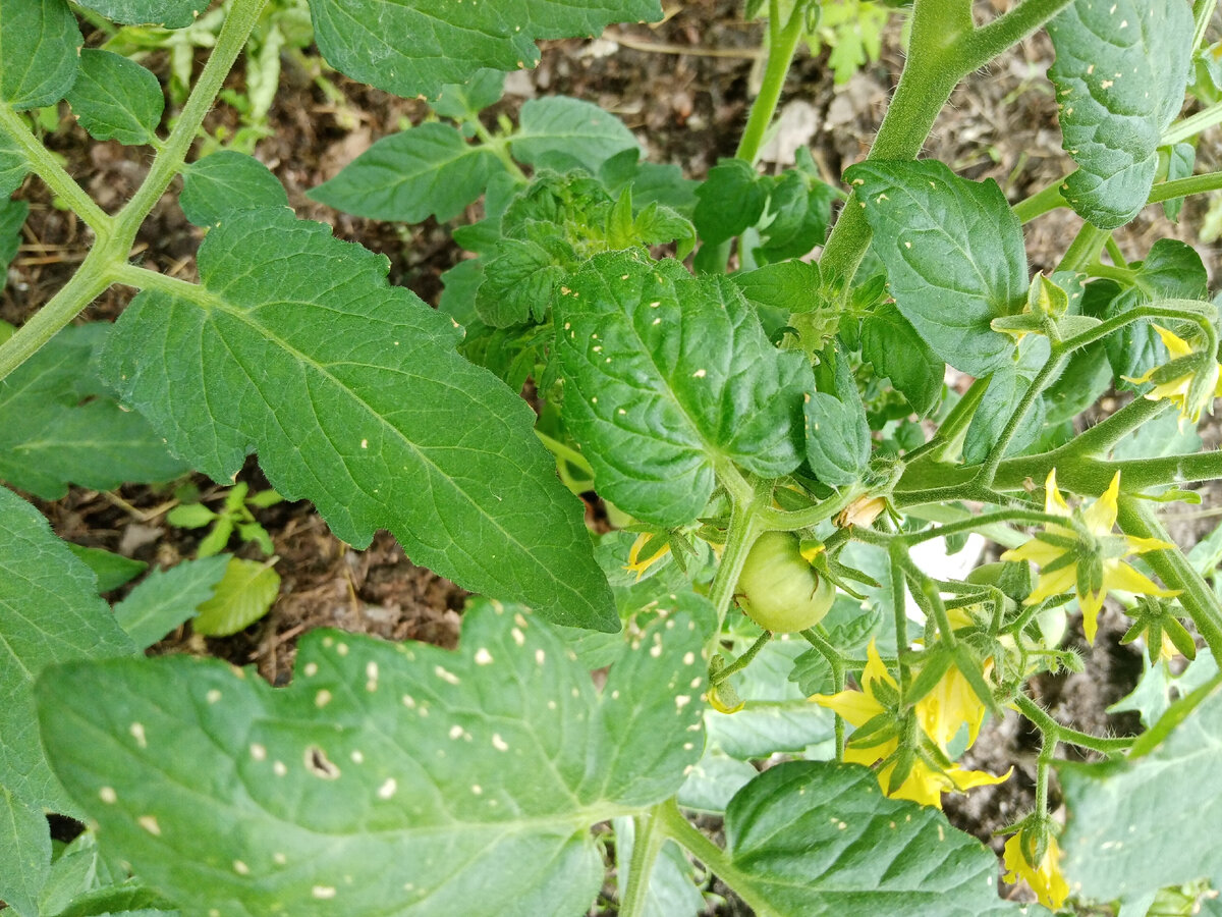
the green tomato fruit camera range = 25 cm.
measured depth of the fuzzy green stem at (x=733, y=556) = 24 cm.
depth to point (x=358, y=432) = 26 cm.
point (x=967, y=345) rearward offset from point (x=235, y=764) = 7 cm.
